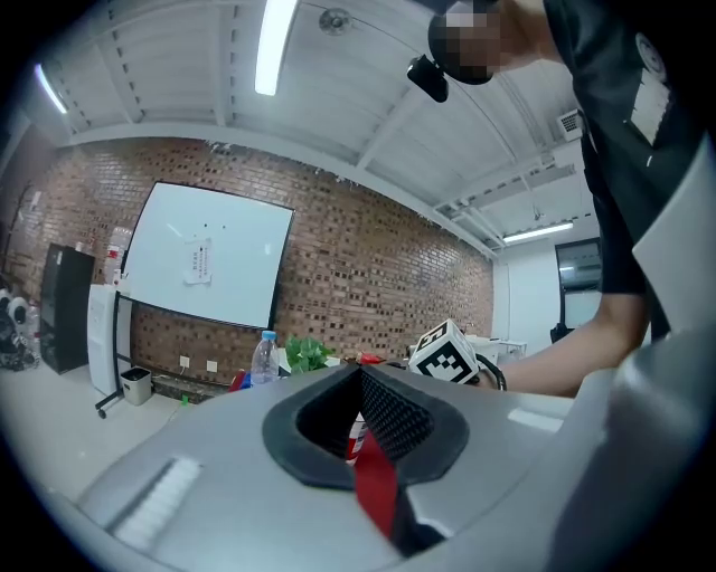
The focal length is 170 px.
Question: Tell me: point 386,150 or point 241,258, which is nearer the camera?
Answer: Point 241,258, by the look of it.

Question: depth from camera for point 421,237
No need to be exact.
Answer: Around 2.2m.

Question: Can you measure point 386,150 to point 272,247? No need to be exact.
Answer: Looks like 1.8m.

Question: For my depth test, please say which of point 222,359 and point 429,193 is the farther object.
Answer: Point 429,193, I'd say.

